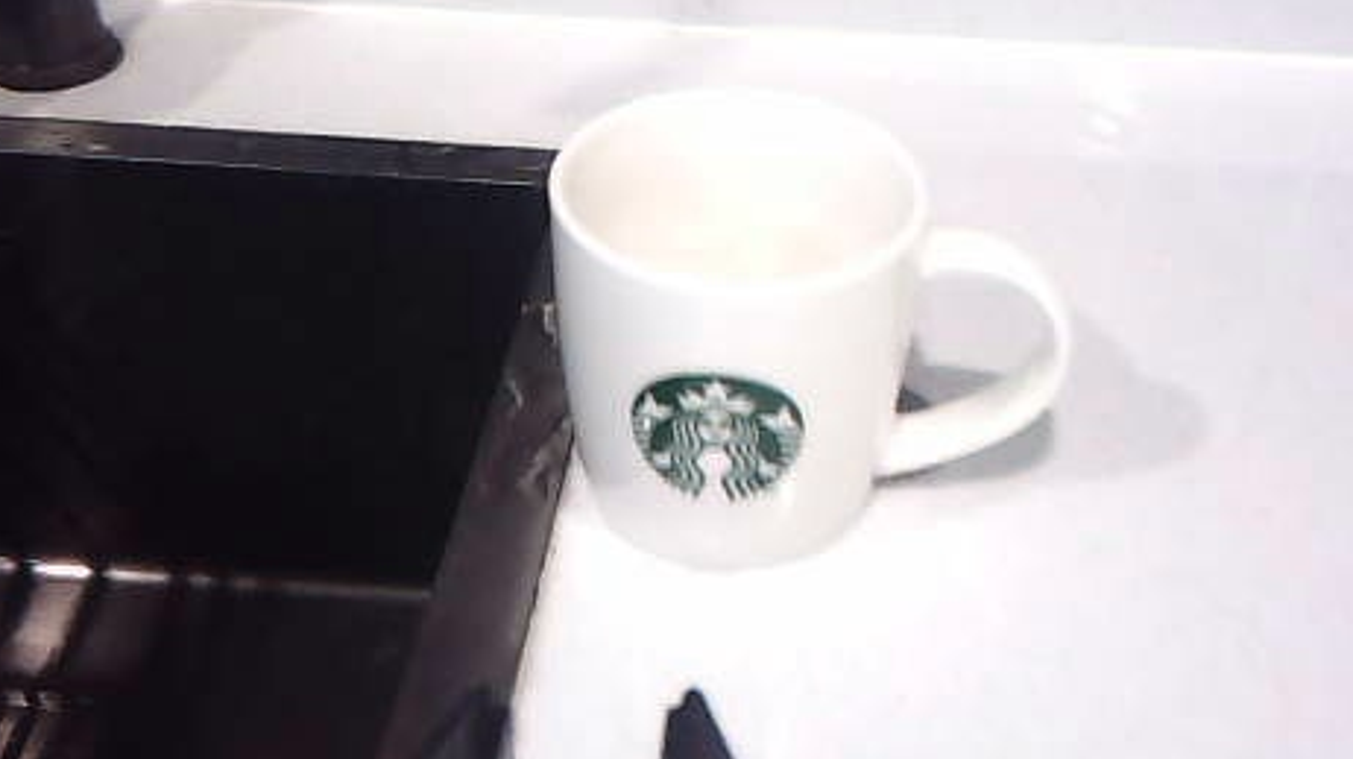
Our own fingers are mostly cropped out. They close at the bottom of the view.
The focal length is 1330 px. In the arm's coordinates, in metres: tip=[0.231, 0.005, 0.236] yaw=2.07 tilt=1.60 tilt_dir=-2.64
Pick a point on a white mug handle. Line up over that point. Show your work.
White mug handle: at (941, 432)
Where the gripper would land: below the image
Gap right in the image ~ 0.064 m
Gap up in the image ~ 0.202 m
Image right, in the arm's axes = (cos(yaw), sin(yaw)) = (cos(2.07), sin(2.07)) = (-0.479, 0.878)
Image up, in the arm's axes = (-sin(yaw), cos(yaw)) = (-0.878, -0.479)
Move = gap right * image right + gap up * image up = 0.064 * (-0.479, 0.878) + 0.202 * (-0.878, -0.479) = (-0.208, -0.041) m
New position = tip + move = (0.231, 0.005) + (-0.208, -0.041) = (0.023, -0.036) m
Distance to move = sqrt((-0.208)**2 + (-0.041)**2) = 0.212 m
Lined up to begin with (within 0.02 m)? 0.212 >= 0.02, so no
